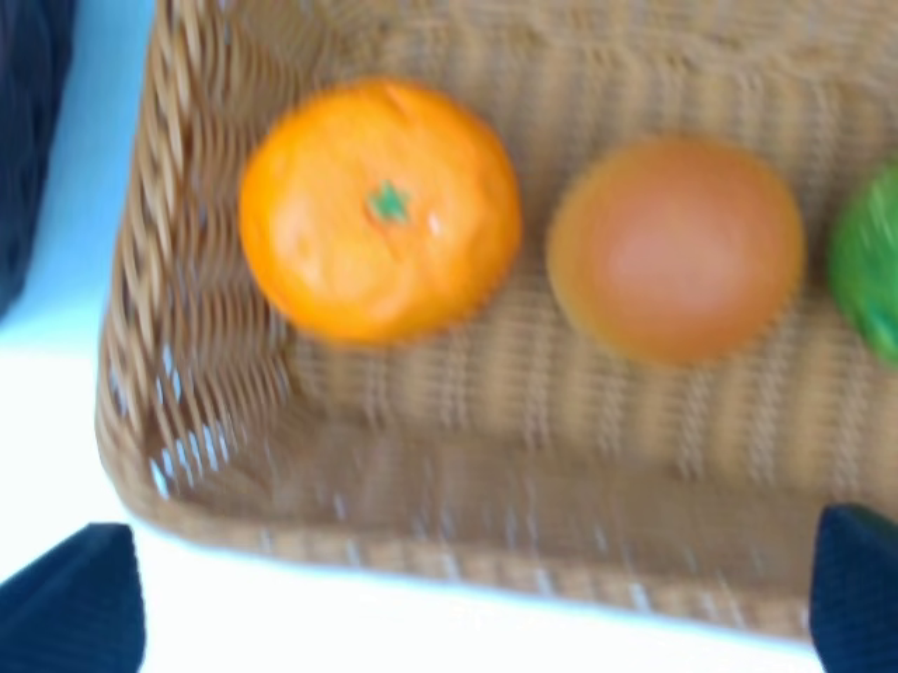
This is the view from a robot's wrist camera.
Query: fingertips—the green fruit at (870, 275) distance in inches?
Result: Approx. 6.0 inches
